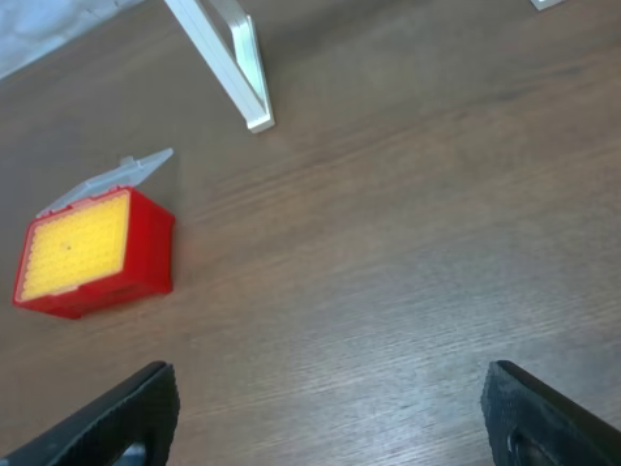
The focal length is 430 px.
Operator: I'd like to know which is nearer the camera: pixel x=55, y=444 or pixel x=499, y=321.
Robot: pixel x=55, y=444
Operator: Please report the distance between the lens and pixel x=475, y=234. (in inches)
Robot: 12.0 inches
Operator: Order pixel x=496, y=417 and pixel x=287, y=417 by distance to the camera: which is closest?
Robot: pixel x=496, y=417
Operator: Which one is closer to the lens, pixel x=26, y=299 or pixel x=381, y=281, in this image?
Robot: pixel x=381, y=281
